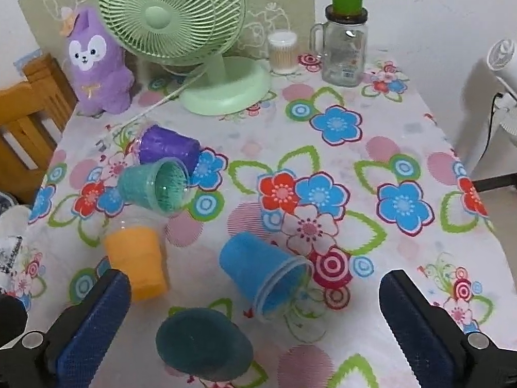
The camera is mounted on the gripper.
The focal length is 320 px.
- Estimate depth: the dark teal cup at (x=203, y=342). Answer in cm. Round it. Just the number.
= 21
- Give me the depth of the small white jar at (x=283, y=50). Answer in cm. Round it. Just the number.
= 54
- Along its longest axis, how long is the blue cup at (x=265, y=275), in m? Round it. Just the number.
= 0.09
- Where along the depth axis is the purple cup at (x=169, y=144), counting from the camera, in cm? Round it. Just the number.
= 42
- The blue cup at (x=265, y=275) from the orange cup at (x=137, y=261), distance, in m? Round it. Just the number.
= 0.14
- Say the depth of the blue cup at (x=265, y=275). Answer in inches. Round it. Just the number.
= 11
